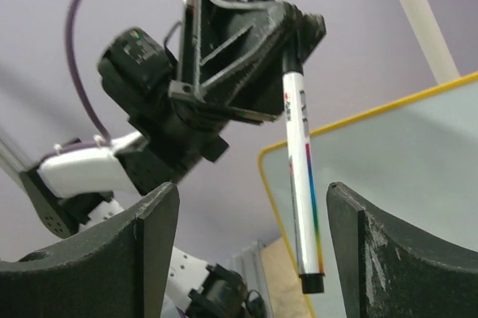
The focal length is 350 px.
The left/right gap between the gripper fingers and the glossy plastic marker at (309, 246) measures 0.022m to the right.
The left/right displacement of the black cap at (311, 280) relative to the tool tip is 0.022m to the right.
